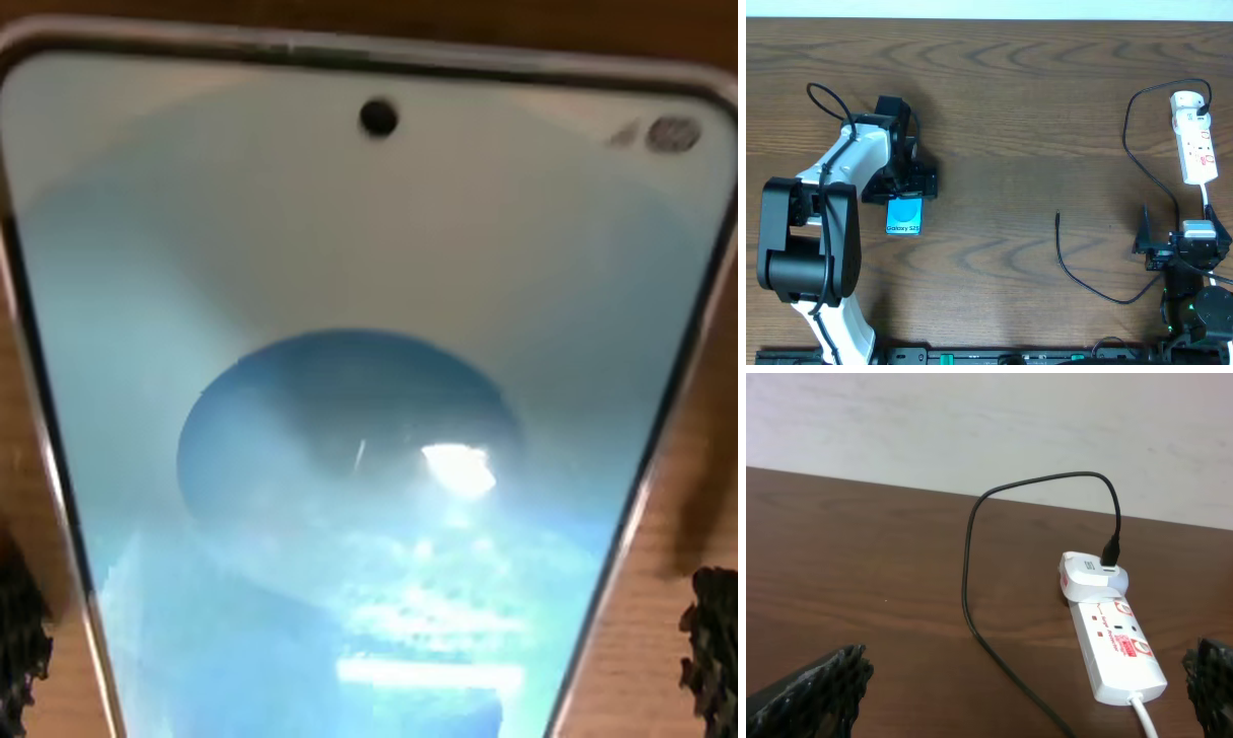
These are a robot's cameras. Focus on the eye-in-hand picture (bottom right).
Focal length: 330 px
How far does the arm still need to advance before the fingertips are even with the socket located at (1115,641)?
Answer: Around 16.9 cm to go.
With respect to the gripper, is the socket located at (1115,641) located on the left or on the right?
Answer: I'm going with right.
